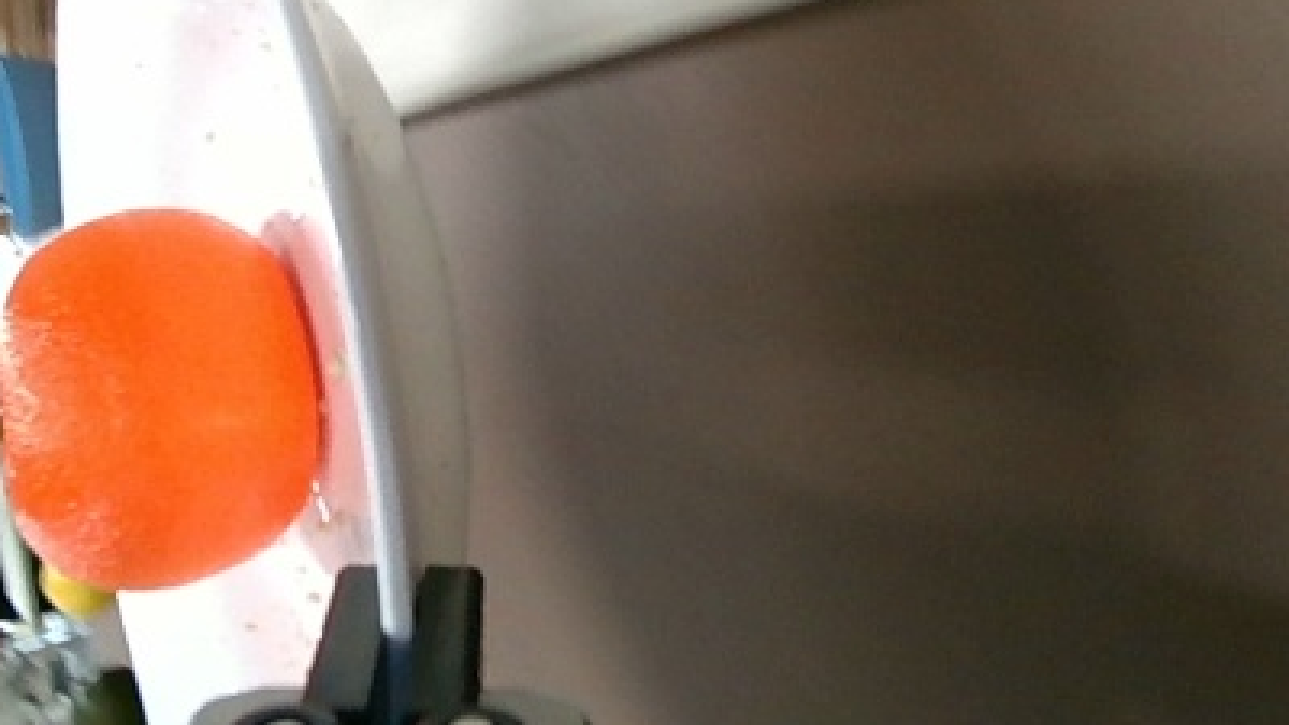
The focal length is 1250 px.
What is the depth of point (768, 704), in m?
0.270
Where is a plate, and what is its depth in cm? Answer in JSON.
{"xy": [220, 91], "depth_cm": 25.4}
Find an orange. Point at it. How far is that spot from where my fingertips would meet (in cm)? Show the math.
Where the fingertips would meet: pixel (416, 646), depth ≈ 16.4 cm
Orange: pixel (156, 378), depth ≈ 20.6 cm
Ahead = object depth - fingertip depth = 20.6 - 16.4 = 4.2 cm
Right of the fingertips ≈ -4.6 cm
Down from the fingertips ≈ -2.9 cm
Straight-line distance = √(ahead² + right² + down²) = √(4.2² + (-4.6)² + (-2.9)²) = 6.9 cm
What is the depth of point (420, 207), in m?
0.174
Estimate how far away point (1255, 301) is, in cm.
16.2
